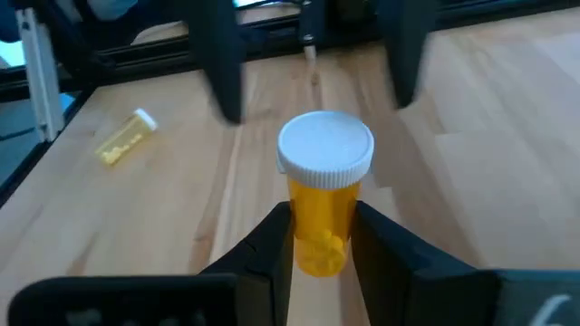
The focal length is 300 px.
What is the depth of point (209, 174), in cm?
26.0
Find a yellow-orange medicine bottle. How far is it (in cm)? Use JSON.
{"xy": [140, 125], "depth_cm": 30.3}
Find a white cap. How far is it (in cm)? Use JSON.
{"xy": [324, 139], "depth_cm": 8.5}
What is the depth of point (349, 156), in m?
0.080
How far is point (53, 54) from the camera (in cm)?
36.6
